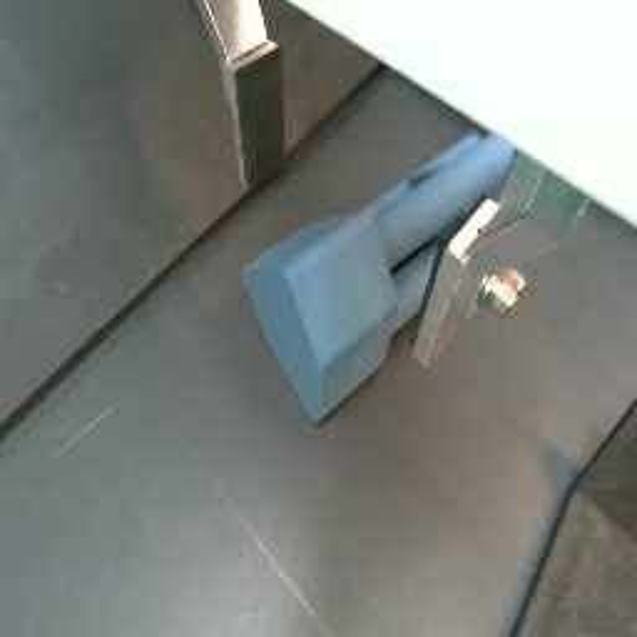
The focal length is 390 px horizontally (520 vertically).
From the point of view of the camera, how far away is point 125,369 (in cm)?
20.0

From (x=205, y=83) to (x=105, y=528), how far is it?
18.0 cm

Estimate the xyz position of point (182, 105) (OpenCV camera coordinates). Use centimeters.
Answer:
(-7.1, -9.0, 21.5)

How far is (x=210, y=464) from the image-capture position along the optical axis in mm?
180

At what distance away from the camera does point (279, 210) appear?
24.3 cm

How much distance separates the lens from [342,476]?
17.6 centimetres

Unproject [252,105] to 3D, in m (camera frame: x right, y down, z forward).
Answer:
(-0.023, -0.063, 0.152)

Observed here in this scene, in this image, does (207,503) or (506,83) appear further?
(207,503)

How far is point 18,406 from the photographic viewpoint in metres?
0.184

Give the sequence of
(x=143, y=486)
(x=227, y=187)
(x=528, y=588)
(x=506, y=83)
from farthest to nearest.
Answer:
(x=227, y=187) > (x=143, y=486) > (x=528, y=588) > (x=506, y=83)

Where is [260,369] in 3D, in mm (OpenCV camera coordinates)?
(-26, 18, 199)

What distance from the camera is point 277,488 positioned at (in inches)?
6.87

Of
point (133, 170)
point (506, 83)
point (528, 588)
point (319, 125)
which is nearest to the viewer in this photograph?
point (506, 83)

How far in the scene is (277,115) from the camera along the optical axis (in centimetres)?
16.2

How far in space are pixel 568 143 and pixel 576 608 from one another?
14.6 centimetres

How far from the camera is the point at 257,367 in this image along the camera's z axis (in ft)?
0.654

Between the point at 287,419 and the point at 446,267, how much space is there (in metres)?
0.103

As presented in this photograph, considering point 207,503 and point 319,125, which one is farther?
point 319,125

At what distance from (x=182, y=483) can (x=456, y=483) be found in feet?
0.405

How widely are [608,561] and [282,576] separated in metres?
0.130

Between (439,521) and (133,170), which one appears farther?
(133,170)

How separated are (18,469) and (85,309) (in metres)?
0.063

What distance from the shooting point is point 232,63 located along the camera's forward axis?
0.144 m
